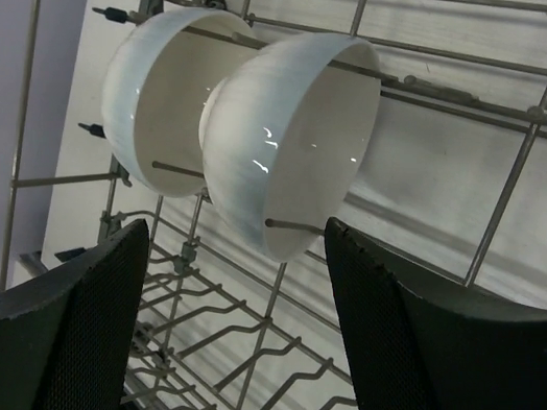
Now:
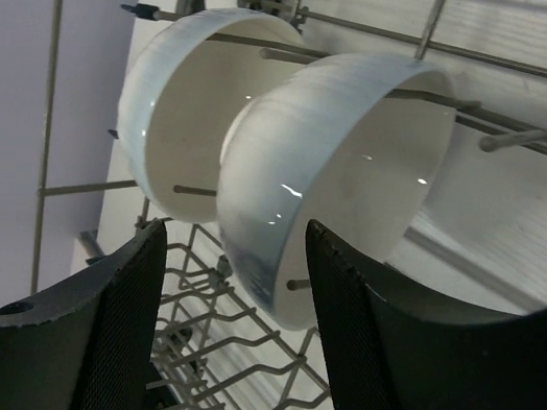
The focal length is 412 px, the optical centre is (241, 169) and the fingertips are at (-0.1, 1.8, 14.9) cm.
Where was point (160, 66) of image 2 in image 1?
[145, 51]
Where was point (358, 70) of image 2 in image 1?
[310, 41]
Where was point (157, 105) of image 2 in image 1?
[143, 88]
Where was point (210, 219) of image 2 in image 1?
[183, 193]
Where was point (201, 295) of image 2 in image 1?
[167, 279]
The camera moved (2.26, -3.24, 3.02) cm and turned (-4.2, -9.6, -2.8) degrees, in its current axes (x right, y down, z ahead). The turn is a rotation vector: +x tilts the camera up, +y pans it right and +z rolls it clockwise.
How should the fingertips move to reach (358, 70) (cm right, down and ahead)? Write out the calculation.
Same point in image 1: (310, 41)
Lens distortion: small
Without the rotation = (310, 41) rotated by (4.2, 9.6, 2.8) degrees = (394, 6)
Disparity in y = 6 - 70 = -64 px
Pixels from centre = 6 - 169 = -163 px
Depth = (focal length * move down - pixels from centre * move ahead) / disparity = (412 * (-3.24) - (-163) * 3.02) / (-64) = (-1334.88 - (-492.26)) / (-64) = -842.62 / (-64) = 13.2 cm
Right of the camera = (x - centre x) * depth / focal length = (358 - 241) * 13.2 / 412 = 3.7 cm
Down from the camera = (y - centre y) * depth / focal length = (70 - 169) * 13.2 / 412 = -3.2 cm
From the fingertips = (right, down, depth) - fingertips = (3.7, -3.2, 13.2) - (-0.1, 1.8, 14.9) = (3.8, -5.0, -1.7) cm
Between the fingers? no
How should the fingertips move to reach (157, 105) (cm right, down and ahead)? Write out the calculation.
Same point in image 1: (143, 88)
Lens distortion: small
Without the rotation = (143, 88) rotated by (4.2, 9.6, 2.8) degrees = (217, 55)
Disparity in x = 217 - 157 = 60 px
Pixels from centre = 217 - 241 = -24 px
Depth = (focal length * move right - pixels from centre * move ahead) / disparity = (412 * 2.26 - (-24) * 3.02) / 60 = (931.12 - (-72.48)) / 60 = 1003.6 / 60 = 16.7 cm
Right of the camera = (x - centre x) * depth / focal length = (157 - 241) * 16.7 / 412 = -3.4 cm
Down from the camera = (y - centre y) * depth / focal length = (105 - 169) * 16.7 / 412 = -2.6 cm
From the fingertips = (right, down, depth) - fingertips = (-3.4, -2.6, 16.7) - (-0.1, 1.8, 14.9) = (-3.3, -4.4, 1.8) cm
Between the fingers? no
